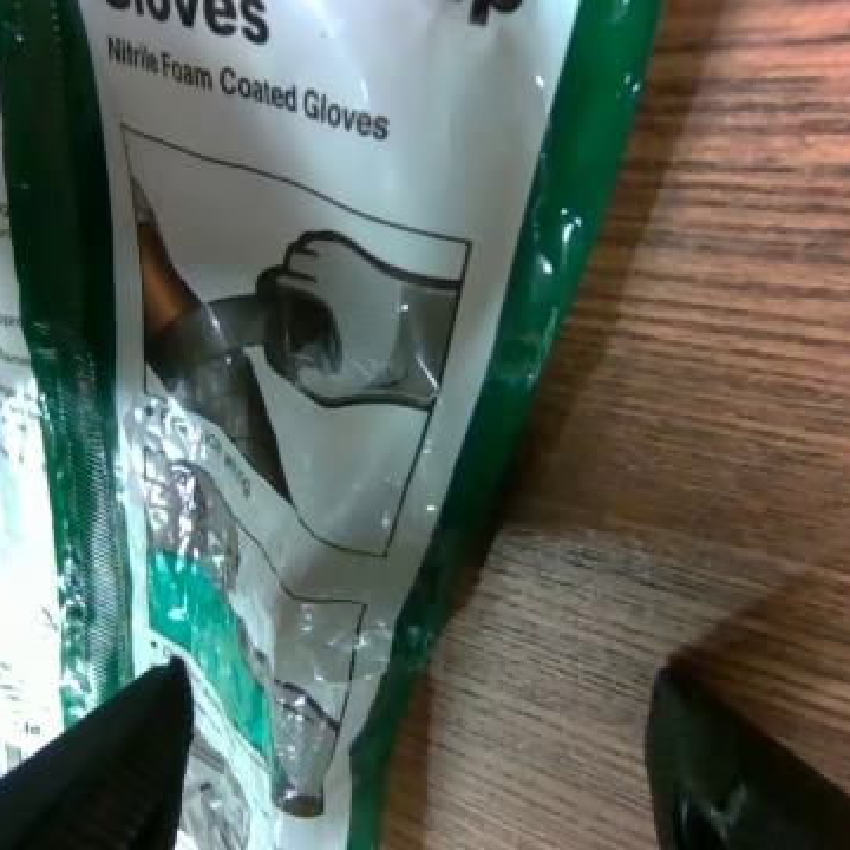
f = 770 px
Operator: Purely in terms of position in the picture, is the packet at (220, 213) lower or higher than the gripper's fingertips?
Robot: higher
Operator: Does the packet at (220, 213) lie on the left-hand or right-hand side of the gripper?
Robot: left
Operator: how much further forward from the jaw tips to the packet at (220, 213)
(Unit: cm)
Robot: approx. 1.7 centimeters
